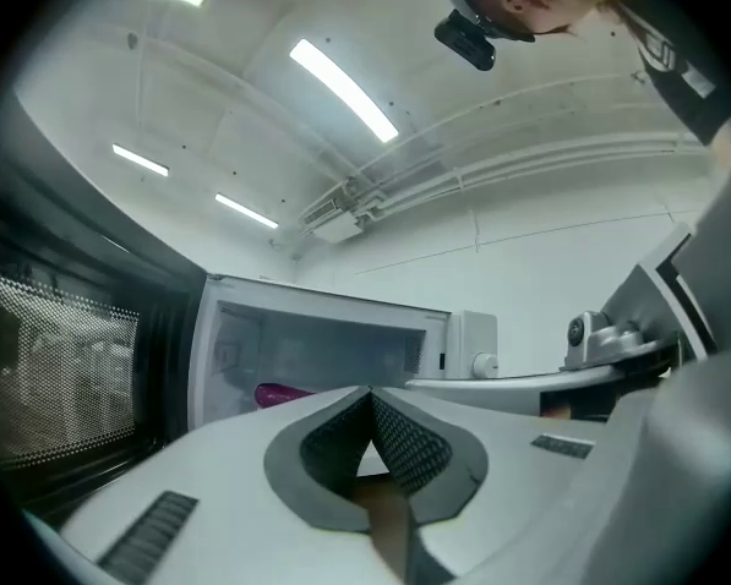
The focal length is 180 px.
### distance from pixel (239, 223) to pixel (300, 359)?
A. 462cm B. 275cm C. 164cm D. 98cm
A

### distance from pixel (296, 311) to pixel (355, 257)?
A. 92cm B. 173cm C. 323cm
C

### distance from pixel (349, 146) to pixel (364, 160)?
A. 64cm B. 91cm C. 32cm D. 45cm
C

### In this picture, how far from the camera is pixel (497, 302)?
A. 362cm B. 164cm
B

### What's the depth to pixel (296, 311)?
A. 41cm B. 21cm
B

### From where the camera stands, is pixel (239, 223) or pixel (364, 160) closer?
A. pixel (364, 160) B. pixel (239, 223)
A

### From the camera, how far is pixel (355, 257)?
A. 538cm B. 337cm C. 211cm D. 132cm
B

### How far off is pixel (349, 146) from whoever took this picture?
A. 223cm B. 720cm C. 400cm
A

